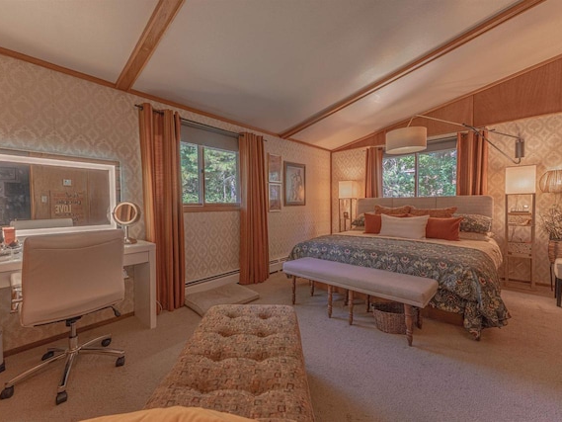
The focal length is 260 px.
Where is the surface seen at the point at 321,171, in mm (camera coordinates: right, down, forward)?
(808, -804, 5356)

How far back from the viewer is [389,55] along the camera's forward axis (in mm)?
2752

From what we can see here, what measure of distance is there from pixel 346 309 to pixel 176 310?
1.84 metres

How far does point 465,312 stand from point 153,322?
2.76 m

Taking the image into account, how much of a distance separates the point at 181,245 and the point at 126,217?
64cm

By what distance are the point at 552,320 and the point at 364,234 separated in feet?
6.32

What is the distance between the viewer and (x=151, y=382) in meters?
1.67

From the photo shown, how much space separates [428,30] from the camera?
8.13 ft

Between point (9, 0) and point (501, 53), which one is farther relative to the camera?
point (501, 53)

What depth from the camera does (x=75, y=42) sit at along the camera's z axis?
1915mm

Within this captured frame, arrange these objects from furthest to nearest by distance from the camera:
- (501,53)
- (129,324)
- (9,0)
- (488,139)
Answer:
(488,139) > (501,53) > (129,324) > (9,0)

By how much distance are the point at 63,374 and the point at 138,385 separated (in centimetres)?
47

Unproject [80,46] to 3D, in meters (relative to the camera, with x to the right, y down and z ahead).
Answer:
(-1.56, -1.27, 1.95)

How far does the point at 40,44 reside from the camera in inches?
74.2

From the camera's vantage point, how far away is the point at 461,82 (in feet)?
11.8

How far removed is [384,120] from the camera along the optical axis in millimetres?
4438

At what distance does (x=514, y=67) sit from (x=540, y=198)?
171 cm

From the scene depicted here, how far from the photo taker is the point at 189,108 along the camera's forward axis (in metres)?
3.06

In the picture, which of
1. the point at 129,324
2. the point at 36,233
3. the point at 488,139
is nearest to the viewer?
the point at 36,233

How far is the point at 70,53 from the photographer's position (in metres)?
2.01

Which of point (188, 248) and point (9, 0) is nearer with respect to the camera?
point (9, 0)

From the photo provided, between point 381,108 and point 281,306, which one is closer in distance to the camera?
point 281,306

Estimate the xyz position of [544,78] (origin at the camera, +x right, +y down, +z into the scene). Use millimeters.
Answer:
(3340, -1682, 3463)
